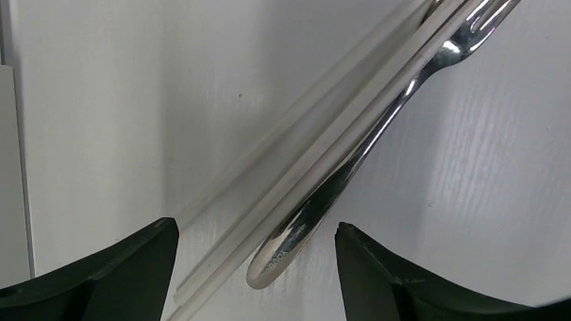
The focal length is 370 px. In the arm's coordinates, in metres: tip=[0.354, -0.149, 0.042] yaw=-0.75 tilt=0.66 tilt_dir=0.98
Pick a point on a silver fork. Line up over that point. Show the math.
Silver fork: pixel (284, 243)
Where the gripper would land: (263, 210)
Offset right in the picture ~ 0.011 m
Offset up in the picture ~ -0.016 m
Picture right, in the arm's axes = (cos(yaw), sin(yaw)) = (cos(-0.75), sin(-0.75)) = (0.732, -0.682)
Picture up, in the arm's axes = (-sin(yaw), cos(yaw)) = (0.682, 0.732)
Move = offset right * picture right + offset up * picture up = 0.011 * (0.732, -0.682) + (-0.016) * (0.682, 0.732) = (-0.003, -0.019) m
New position = tip + move = (0.354, -0.149) + (-0.003, -0.019) = (0.351, -0.168) m
Distance to move = sqrt((-0.003)**2 + (-0.019)**2) = 0.019 m
Lined up before the move (within 0.02 m)? 0.019 < 0.02, so yes
